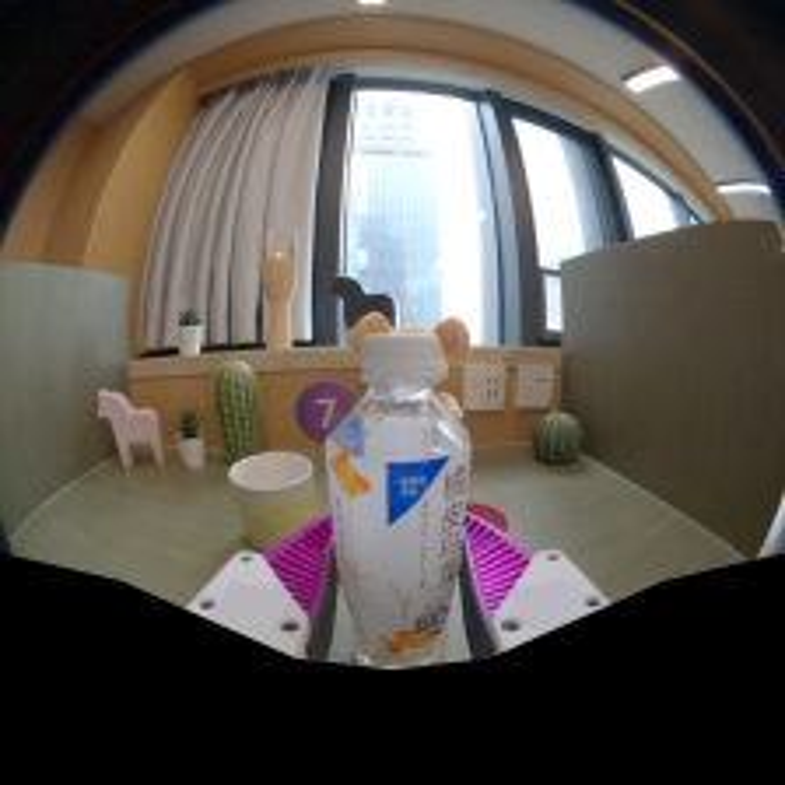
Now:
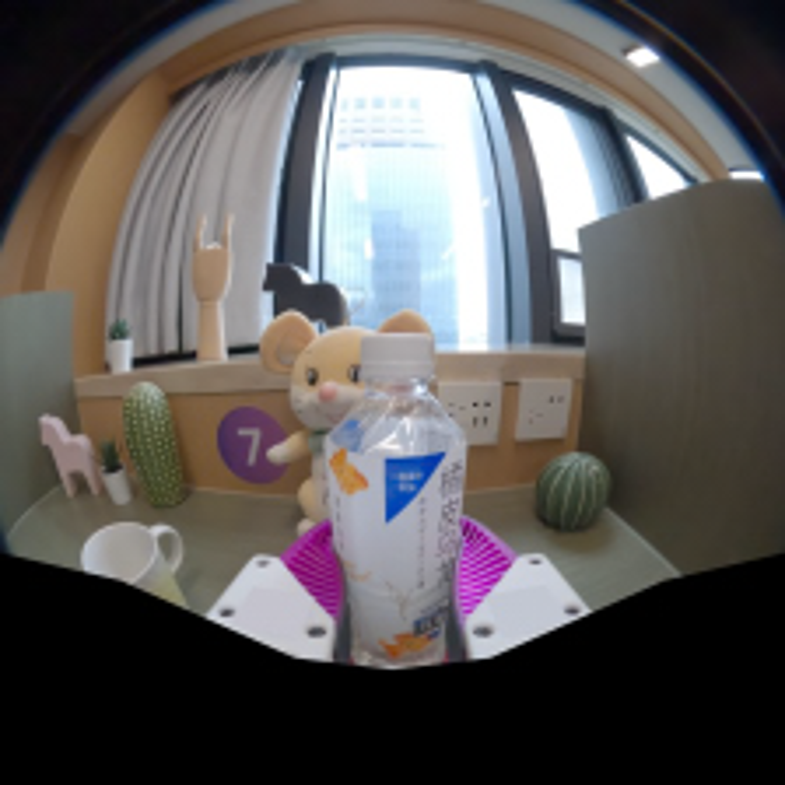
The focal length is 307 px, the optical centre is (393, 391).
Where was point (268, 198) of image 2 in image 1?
[307, 212]
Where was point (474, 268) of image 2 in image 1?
[473, 280]
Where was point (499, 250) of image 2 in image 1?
[494, 265]
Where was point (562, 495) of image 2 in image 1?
[550, 440]
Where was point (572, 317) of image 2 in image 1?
[554, 325]
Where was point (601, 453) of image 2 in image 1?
[575, 413]
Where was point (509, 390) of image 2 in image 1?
[511, 373]
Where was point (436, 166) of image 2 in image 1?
[443, 189]
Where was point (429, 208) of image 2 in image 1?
[437, 227]
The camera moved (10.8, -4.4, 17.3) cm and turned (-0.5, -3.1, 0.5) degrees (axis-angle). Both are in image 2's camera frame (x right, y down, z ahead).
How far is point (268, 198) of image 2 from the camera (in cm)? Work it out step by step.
In image 1: (307, 212)
Lens distortion: too large to triangulate
Depth by eye ≈ 65.6 cm
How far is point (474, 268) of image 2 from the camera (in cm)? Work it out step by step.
In image 1: (473, 280)
Lens distortion: too large to triangulate
Depth by eye ≈ 99.7 cm
